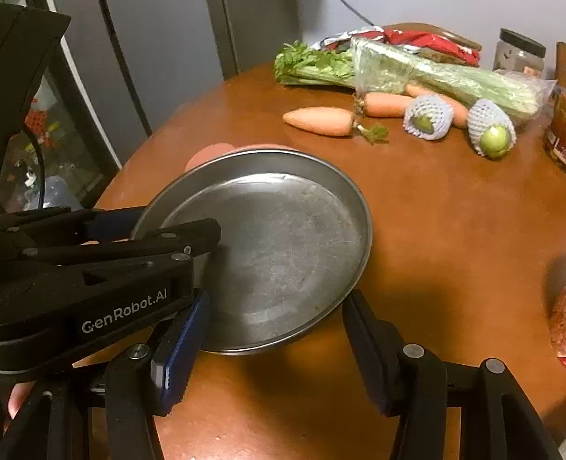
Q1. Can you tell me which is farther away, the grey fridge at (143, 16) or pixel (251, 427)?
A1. the grey fridge at (143, 16)

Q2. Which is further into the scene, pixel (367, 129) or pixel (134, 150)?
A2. pixel (134, 150)

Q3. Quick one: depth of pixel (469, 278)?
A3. 19.0 cm

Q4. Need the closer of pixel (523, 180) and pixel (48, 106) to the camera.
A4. pixel (523, 180)

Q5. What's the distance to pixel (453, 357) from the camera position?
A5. 15.5 cm

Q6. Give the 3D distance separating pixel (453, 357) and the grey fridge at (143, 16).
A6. 109.3 cm

